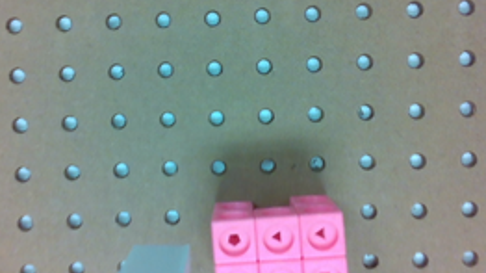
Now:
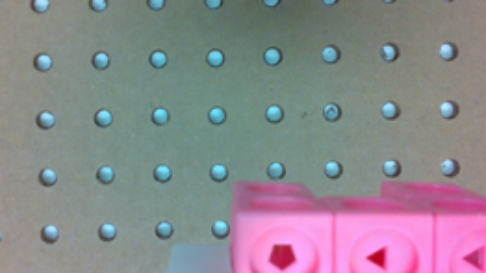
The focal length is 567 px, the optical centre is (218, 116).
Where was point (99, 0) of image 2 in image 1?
[117, 69]
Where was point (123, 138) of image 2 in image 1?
[138, 187]
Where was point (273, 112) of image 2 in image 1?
[266, 163]
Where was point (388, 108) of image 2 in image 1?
[365, 159]
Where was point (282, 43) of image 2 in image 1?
[274, 105]
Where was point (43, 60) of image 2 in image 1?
[69, 121]
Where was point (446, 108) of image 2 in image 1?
[415, 159]
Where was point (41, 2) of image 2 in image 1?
[68, 72]
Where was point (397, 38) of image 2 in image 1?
[372, 100]
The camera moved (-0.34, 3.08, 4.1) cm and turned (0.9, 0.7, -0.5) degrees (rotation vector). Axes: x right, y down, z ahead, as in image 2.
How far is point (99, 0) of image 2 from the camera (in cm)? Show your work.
In image 1: (117, 69)
Lens distortion: small
With the camera's turn undone = (117, 69) rotated by (-0.9, -0.7, 0.5) degrees = (110, 77)
Parallax in y = 77 − 0 = 77 px
Pixels from centre = 77 − 116 = -39 px
Depth = (focal length × move down − pixels from centre × move ahead) ÷ parallax = (567 × 3.08 − (-39) × 4.1) ÷ 77 = (1746.36 − (-159.9)) ÷ 77 = 1906.26 ÷ 77 = 24.8 cm
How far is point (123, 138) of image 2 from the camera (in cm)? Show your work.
In image 1: (138, 187)
Lens distortion: small
With the camera's turn undone = (138, 187) rotated by (-0.9, -0.7, 0.5) degrees = (130, 195)
Parallax in y = 195 − 138 = 57 px
Pixels from centre = 195 − 116 = 79 px
Depth = (focal length × move down − pixels from centre × move ahead) ÷ parallax = (567 × 3.08 − 79 × 4.1) ÷ 57 = (1746.36 − 323.9) ÷ 57 = 1422.46 ÷ 57 = 25.0 cm
